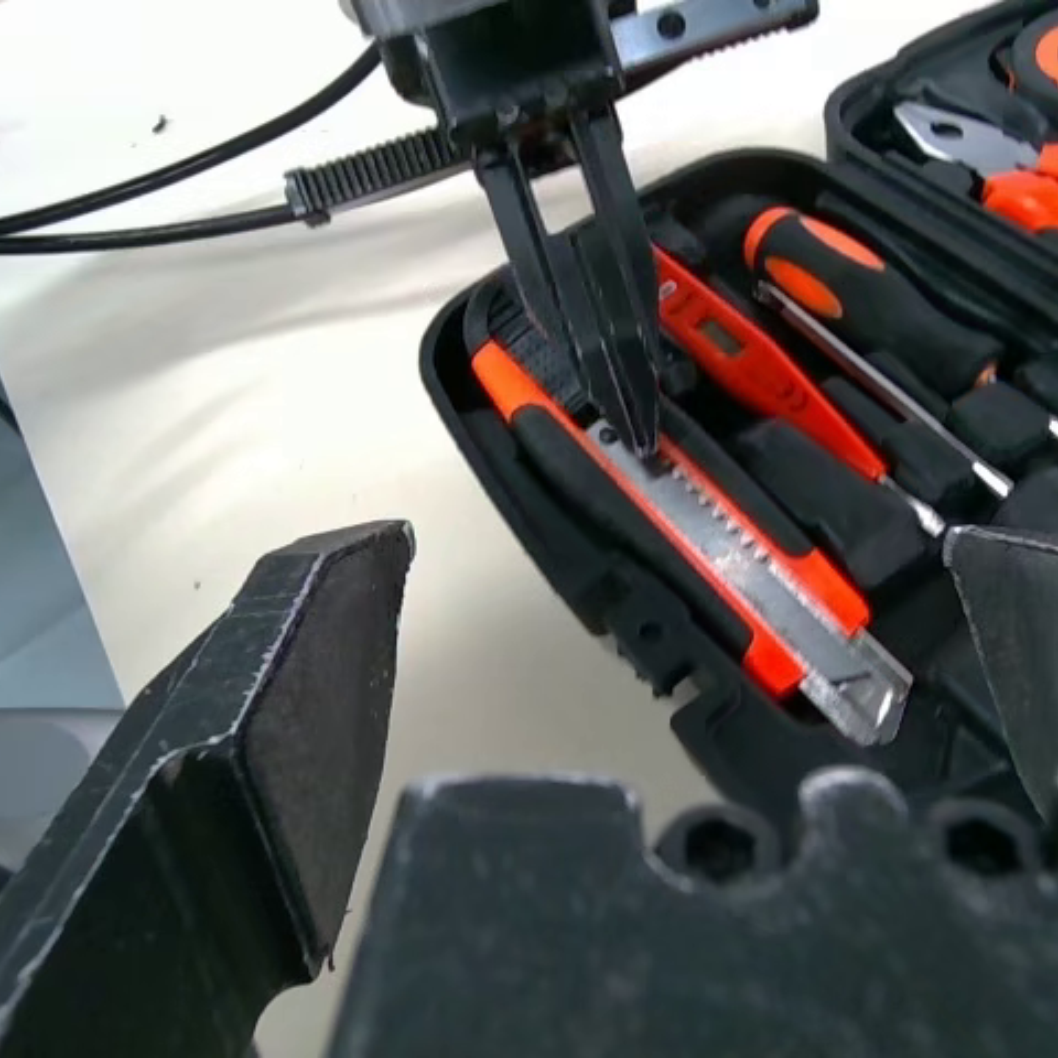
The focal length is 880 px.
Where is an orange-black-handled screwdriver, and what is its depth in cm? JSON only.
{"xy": [834, 274], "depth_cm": 23.7}
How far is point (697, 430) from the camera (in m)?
0.211
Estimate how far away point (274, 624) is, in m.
0.068
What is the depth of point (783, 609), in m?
0.185
